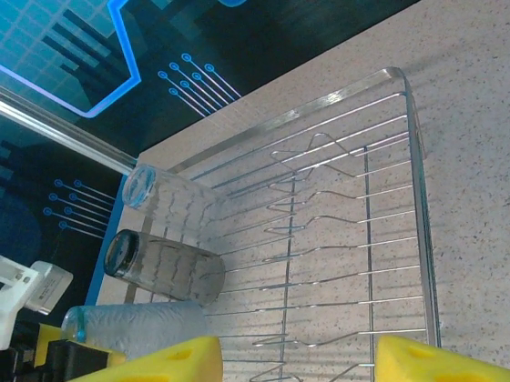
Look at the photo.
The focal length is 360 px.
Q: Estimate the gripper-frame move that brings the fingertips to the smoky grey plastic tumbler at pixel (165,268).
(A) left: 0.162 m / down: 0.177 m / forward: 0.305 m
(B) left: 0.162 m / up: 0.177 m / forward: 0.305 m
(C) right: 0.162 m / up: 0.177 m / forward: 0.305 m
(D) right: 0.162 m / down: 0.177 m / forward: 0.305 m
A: A
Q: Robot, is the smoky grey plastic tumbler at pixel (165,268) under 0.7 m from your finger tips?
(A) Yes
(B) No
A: A
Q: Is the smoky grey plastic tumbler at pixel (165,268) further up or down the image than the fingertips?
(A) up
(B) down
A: A
